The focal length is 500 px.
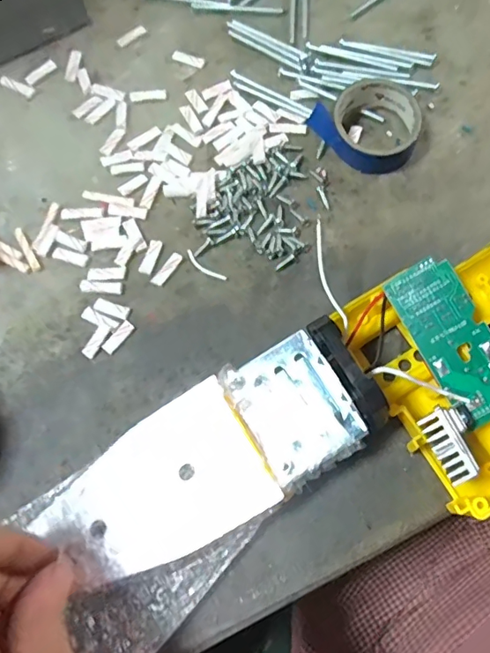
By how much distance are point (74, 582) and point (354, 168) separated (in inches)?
10.21

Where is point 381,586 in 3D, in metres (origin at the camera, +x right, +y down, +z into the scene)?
(0.113, 0.214, 0.383)

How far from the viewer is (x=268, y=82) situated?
1.085 ft

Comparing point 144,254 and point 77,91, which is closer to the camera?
point 144,254

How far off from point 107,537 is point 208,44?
1.012ft

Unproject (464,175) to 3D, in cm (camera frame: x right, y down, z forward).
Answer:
(13.2, -9.0, 28.5)

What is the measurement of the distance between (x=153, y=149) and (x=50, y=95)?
8.3 centimetres

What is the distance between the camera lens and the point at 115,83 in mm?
354

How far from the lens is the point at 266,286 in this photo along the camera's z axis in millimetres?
283

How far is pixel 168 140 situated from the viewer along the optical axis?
327 mm

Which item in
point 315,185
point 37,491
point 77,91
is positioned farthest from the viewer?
point 77,91

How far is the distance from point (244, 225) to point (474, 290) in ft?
0.441

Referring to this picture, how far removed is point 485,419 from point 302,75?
244 millimetres

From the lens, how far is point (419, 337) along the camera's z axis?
22.8cm

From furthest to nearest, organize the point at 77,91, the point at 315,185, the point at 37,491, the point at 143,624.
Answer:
1. the point at 77,91
2. the point at 315,185
3. the point at 37,491
4. the point at 143,624

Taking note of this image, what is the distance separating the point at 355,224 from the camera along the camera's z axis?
28.8 centimetres

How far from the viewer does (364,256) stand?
280 mm

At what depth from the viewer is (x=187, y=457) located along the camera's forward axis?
23.3 centimetres

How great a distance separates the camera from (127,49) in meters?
0.361

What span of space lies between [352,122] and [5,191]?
0.699 ft

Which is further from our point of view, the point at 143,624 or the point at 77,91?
the point at 77,91

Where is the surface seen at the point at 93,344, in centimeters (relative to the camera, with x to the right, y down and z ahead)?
(-7.7, 1.1, 28.5)
